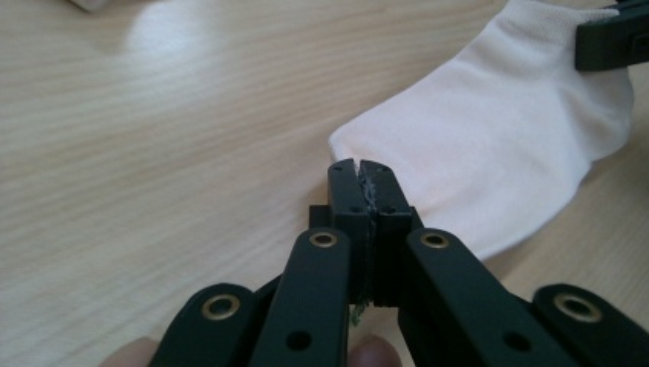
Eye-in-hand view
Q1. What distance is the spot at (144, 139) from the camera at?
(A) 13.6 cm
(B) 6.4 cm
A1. A

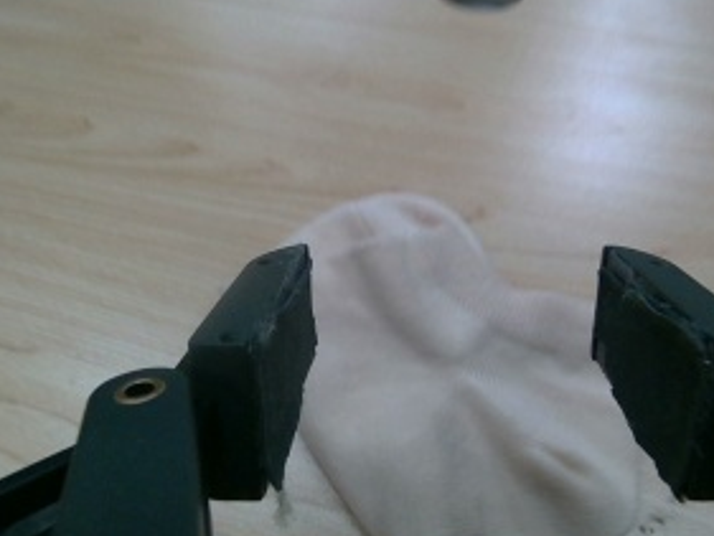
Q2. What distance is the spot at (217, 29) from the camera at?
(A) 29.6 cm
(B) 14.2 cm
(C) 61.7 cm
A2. A

